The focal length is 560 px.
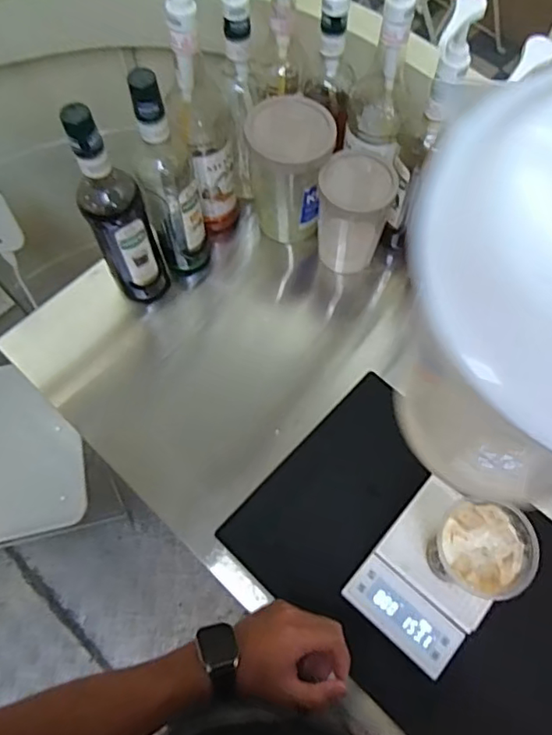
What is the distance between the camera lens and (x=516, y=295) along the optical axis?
0.179m

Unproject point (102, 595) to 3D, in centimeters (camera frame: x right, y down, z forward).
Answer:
(-42.8, 56.3, 142.5)

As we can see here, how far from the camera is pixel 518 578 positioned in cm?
52.9

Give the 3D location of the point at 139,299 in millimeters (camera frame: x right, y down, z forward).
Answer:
(-200, -100, 827)

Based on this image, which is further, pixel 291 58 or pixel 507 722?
pixel 291 58

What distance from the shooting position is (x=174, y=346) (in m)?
1.036

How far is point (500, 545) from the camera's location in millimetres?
546

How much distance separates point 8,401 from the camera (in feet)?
3.685

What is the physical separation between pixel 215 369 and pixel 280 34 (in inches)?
24.32

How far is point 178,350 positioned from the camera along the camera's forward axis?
104.5 centimetres

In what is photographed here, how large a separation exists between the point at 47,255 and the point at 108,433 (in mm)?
617

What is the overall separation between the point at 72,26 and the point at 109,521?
1.113m

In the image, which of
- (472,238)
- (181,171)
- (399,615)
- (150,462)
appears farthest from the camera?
(150,462)

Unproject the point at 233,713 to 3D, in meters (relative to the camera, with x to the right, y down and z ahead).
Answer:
(-0.039, 0.323, 0.535)

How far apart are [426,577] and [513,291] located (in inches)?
21.27

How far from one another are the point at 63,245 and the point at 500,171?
1.286 meters

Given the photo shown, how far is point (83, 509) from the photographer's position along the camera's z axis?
106.7 centimetres

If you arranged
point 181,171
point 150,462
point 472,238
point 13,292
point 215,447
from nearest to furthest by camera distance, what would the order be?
point 472,238 → point 181,171 → point 150,462 → point 215,447 → point 13,292

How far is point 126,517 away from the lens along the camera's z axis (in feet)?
4.831

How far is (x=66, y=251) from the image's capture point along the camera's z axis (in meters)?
1.330

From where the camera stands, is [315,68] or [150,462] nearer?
[315,68]

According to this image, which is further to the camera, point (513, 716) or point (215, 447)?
point (215, 447)

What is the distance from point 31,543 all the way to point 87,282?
92.0cm
